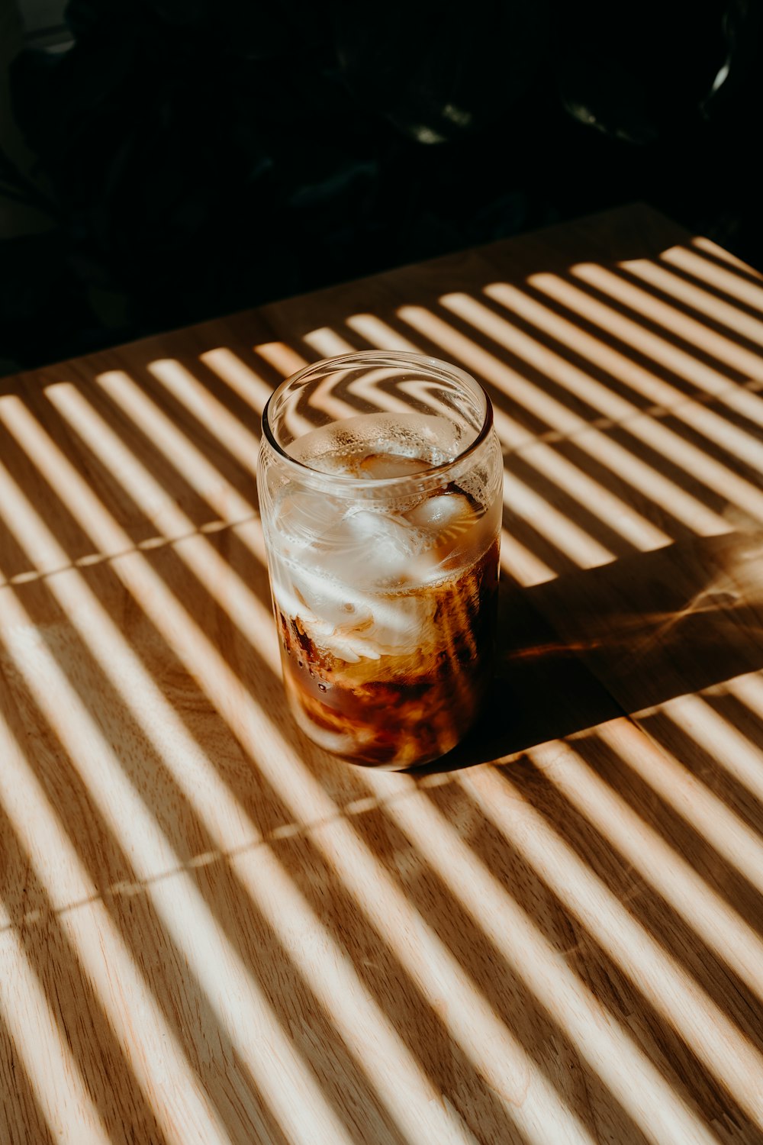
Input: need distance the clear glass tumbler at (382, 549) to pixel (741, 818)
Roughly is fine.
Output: About 14 cm.
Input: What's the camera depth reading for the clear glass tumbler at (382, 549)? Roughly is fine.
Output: About 43 cm.
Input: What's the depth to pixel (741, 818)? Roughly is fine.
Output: About 46 cm.
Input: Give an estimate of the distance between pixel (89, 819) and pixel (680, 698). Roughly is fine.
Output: About 20 cm.
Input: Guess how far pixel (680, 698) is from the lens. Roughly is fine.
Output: About 50 cm.
